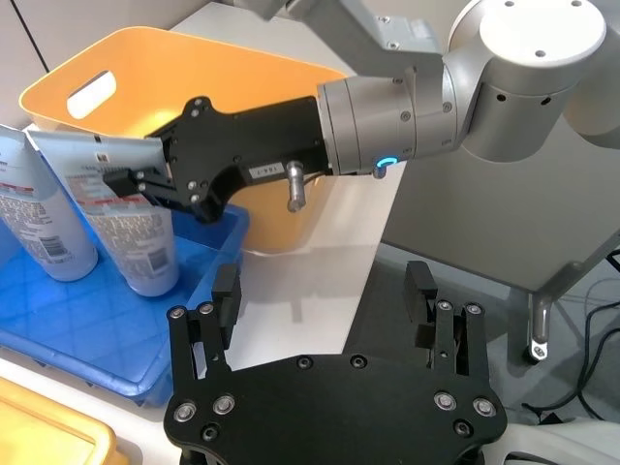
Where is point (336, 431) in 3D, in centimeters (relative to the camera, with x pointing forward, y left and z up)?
(10.2, -0.7, -5.4)

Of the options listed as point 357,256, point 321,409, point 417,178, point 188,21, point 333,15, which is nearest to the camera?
point 321,409

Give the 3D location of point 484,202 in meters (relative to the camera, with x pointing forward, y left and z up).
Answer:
(0.999, -0.462, 0.079)

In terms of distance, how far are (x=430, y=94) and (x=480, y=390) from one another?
0.14 metres

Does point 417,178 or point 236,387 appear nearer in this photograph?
point 236,387

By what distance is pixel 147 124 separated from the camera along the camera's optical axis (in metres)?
0.52

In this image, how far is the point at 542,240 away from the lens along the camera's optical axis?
1030 mm

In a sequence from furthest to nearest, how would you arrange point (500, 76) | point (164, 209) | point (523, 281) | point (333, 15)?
1. point (523, 281)
2. point (164, 209)
3. point (500, 76)
4. point (333, 15)

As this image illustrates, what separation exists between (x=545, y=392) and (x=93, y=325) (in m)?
1.20

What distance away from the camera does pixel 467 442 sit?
0.328 feet

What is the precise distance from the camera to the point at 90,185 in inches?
9.52

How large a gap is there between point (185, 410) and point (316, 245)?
0.32 metres

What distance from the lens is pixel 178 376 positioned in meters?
0.13

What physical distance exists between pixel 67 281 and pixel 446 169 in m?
0.85

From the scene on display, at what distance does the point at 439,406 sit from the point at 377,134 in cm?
14.4

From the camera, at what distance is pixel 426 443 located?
0.10 meters

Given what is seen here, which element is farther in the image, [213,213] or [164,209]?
[164,209]

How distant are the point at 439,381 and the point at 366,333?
1097 mm

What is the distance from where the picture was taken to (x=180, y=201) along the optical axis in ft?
0.71

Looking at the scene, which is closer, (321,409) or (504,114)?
(321,409)

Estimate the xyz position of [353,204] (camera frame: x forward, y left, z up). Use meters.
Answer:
(0.470, -0.054, 0.034)

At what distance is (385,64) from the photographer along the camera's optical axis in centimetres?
18.1

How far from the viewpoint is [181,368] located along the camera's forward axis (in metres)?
0.13
